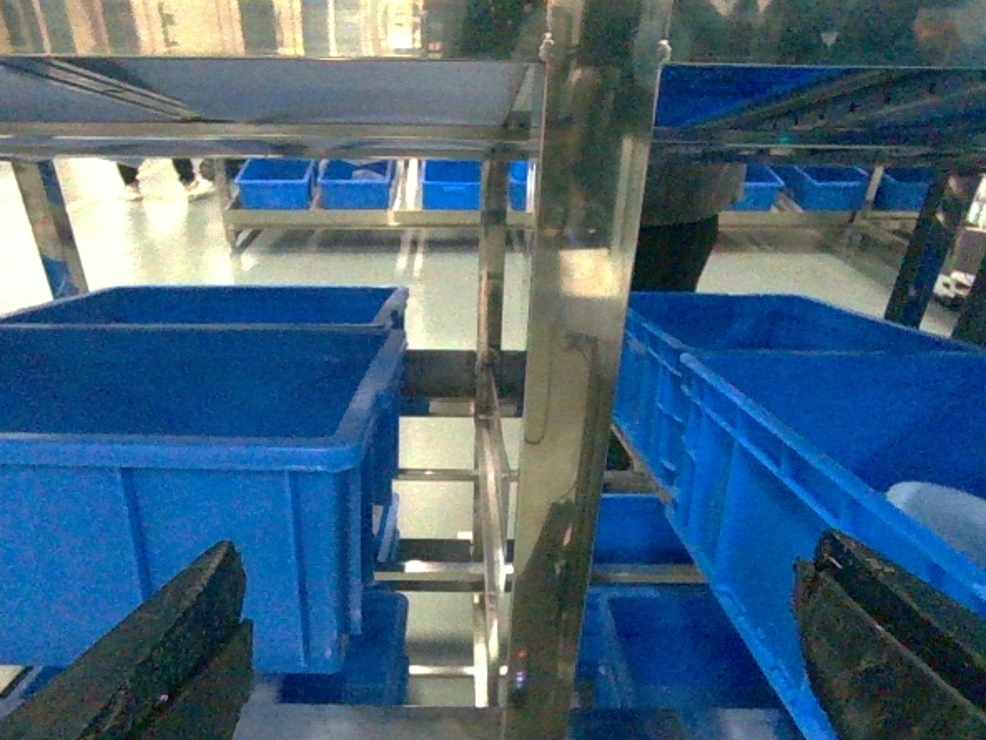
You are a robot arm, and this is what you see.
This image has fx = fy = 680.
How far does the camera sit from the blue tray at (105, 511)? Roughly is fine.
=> approx. 0.41 m
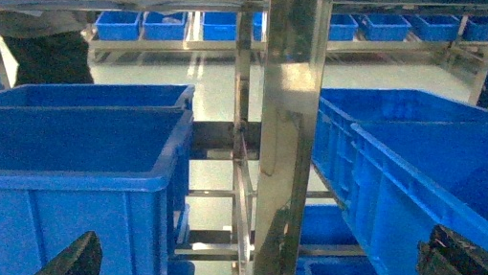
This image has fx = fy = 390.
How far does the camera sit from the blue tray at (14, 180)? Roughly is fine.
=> approx. 0.38 m
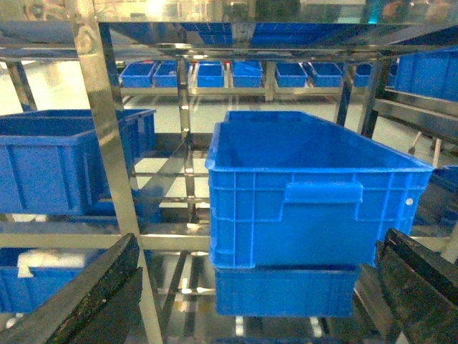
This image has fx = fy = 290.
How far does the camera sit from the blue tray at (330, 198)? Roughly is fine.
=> approx. 0.39 m
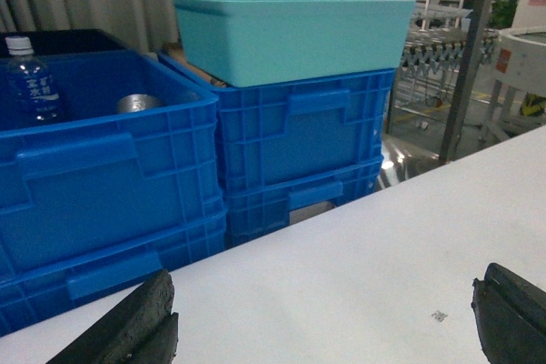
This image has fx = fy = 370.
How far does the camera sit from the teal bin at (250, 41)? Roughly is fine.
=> approx. 0.46 m
